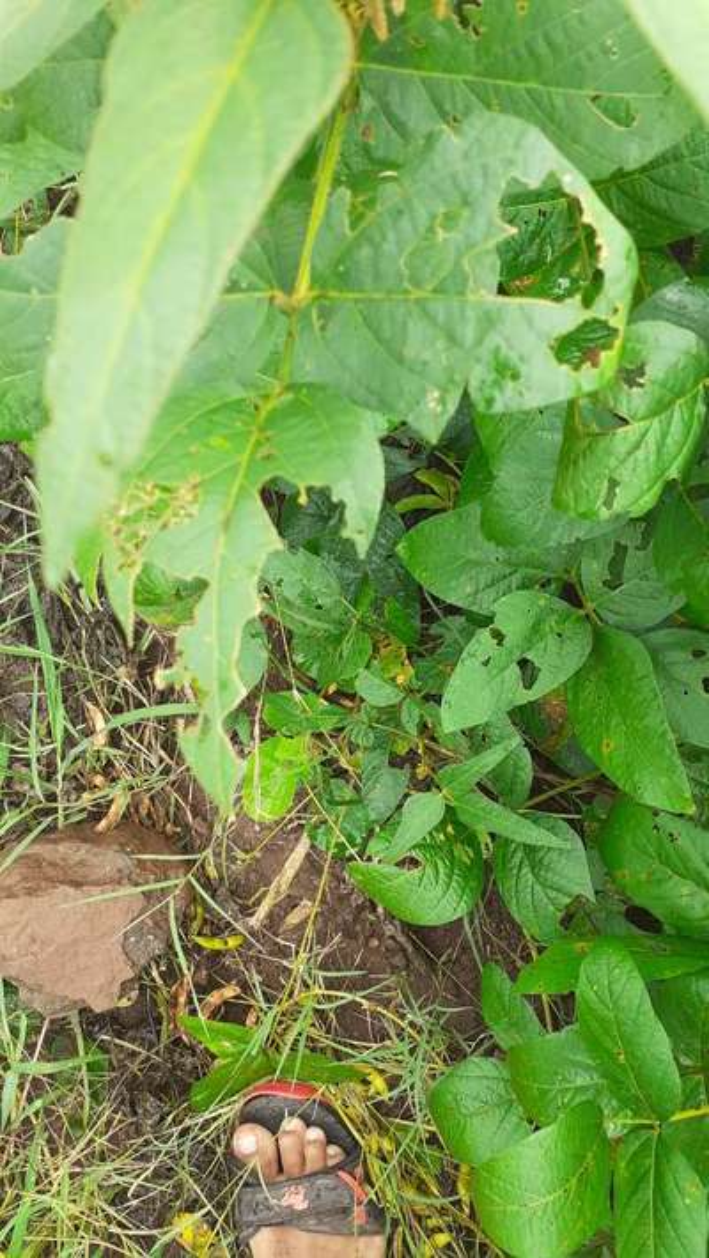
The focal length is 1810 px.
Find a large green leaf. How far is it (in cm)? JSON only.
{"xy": [238, 527], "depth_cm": 55.4}
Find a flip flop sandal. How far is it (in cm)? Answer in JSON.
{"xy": [312, 1189], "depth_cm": 121.7}
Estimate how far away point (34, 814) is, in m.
1.186
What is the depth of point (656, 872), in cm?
85.3
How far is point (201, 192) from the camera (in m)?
0.447
